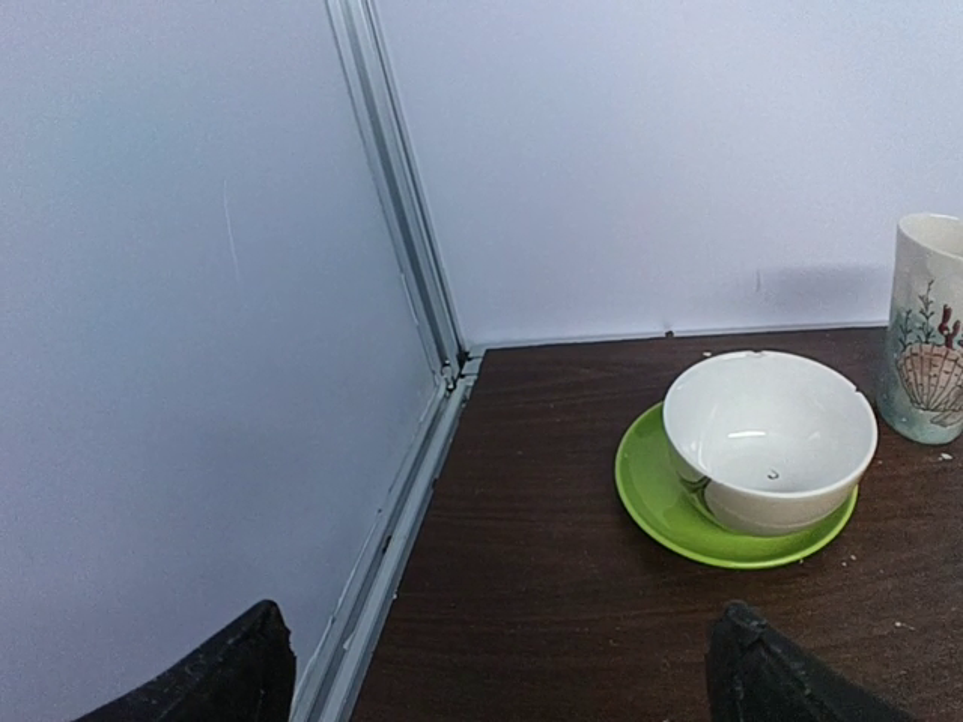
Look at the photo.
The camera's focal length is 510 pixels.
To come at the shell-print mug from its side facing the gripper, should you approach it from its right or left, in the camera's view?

left

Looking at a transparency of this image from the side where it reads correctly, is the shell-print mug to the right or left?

right

